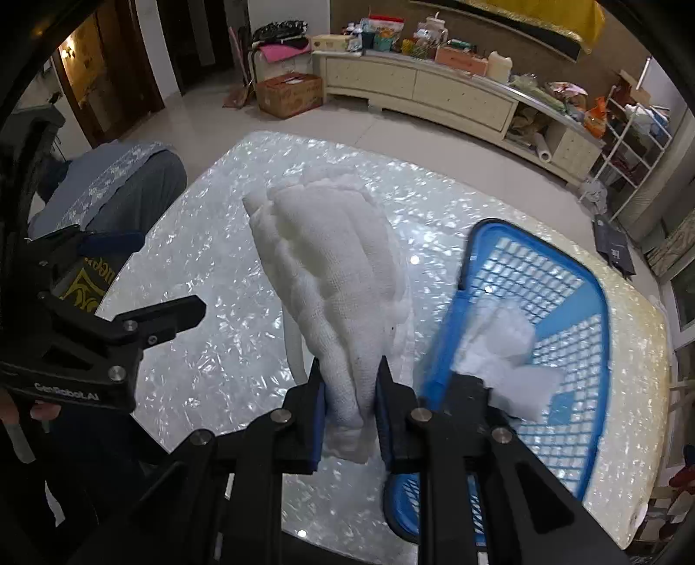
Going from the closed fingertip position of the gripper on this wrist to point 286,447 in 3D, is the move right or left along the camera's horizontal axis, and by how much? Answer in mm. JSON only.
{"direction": "left", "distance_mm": 19}

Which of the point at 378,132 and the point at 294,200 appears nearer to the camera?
the point at 294,200

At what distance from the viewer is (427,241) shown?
33.8 cm

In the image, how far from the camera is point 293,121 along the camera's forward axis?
50.48 inches

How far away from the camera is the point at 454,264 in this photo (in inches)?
12.73

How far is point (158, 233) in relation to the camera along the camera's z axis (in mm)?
345

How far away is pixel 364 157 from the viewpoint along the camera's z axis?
42.2cm

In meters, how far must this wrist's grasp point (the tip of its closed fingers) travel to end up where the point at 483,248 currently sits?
0.180

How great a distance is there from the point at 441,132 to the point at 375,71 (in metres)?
0.521

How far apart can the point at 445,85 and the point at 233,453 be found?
1.613 metres

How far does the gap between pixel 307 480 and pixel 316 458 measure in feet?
0.662

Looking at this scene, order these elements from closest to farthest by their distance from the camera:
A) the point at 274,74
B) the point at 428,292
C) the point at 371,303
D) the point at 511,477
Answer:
the point at 511,477
the point at 371,303
the point at 428,292
the point at 274,74

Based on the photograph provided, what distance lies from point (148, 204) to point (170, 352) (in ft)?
1.710

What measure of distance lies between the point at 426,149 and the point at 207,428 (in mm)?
1396

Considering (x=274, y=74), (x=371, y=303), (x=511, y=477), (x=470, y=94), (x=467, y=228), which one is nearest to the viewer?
(x=511, y=477)

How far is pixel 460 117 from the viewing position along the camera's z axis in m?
1.158

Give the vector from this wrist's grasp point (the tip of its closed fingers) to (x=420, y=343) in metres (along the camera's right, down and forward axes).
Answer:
(0.076, 0.014, 0.147)

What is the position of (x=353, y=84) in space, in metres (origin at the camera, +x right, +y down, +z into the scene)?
(0.027, -1.257, 1.214)

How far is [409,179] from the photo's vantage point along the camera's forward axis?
397 mm

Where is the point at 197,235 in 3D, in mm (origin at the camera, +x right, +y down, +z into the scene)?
(-223, -89, 340)

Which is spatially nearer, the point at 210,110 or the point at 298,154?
the point at 298,154

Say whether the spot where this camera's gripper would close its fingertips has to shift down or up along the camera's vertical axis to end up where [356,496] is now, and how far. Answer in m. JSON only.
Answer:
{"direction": "down", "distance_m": 0.157}

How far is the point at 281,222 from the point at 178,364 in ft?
0.823

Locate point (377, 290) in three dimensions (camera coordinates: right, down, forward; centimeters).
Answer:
(1.1, -0.2, 10.1)

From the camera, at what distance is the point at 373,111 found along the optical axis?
1.346m

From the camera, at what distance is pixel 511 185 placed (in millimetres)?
1080

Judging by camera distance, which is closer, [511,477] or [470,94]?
[511,477]
